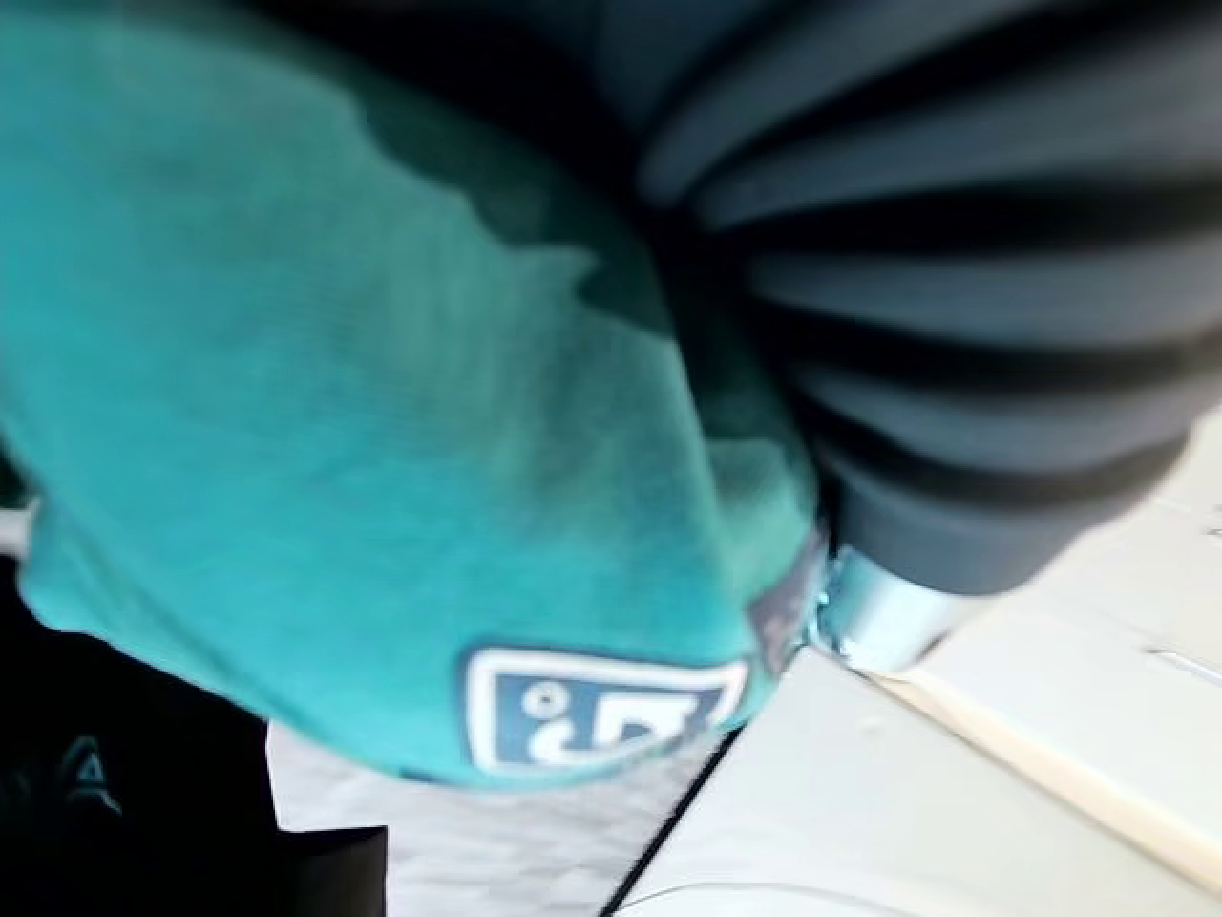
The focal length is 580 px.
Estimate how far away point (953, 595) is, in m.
0.09
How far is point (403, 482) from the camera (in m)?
0.06
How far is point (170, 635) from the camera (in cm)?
7.1
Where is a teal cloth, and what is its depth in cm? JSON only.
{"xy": [346, 383], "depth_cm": 5.7}
